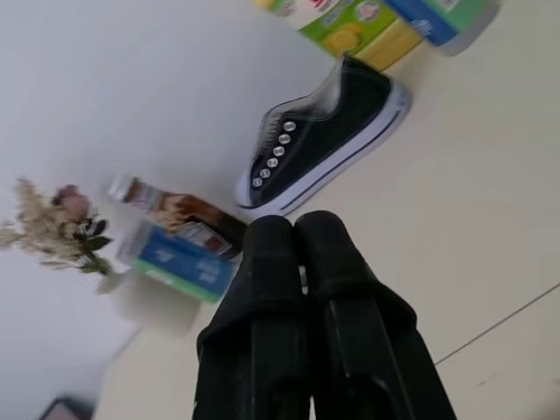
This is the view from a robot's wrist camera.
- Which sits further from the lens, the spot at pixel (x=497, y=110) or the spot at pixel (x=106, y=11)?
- The spot at pixel (x=106, y=11).
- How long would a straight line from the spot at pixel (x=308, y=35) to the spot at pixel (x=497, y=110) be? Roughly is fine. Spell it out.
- Twenty-three centimetres.
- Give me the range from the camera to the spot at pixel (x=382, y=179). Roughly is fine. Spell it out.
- Forty-one centimetres.
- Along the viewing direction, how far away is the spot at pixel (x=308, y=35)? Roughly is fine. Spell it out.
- Forty-eight centimetres.
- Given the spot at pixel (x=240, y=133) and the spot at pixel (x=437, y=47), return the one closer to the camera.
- The spot at pixel (x=437, y=47).
